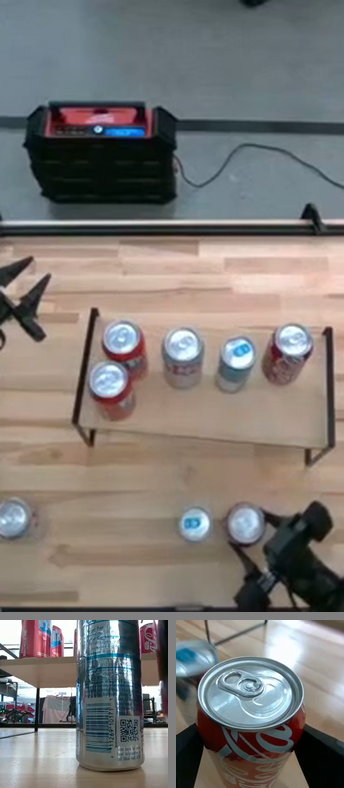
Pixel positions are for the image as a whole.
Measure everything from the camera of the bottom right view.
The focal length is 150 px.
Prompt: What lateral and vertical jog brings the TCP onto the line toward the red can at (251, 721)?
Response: The offset is 0.4 cm to the left and 2.3 cm up.

